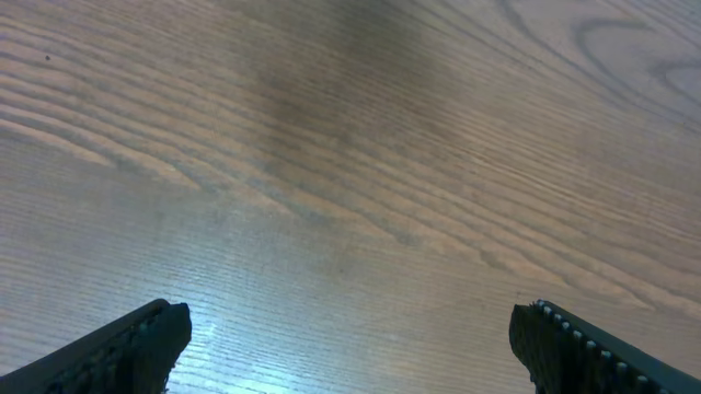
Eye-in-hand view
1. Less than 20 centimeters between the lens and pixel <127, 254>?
no
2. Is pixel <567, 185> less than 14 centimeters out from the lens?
no
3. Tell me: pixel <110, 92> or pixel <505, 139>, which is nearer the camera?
pixel <110, 92>
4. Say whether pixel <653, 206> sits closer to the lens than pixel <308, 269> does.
no
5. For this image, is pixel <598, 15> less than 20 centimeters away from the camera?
no
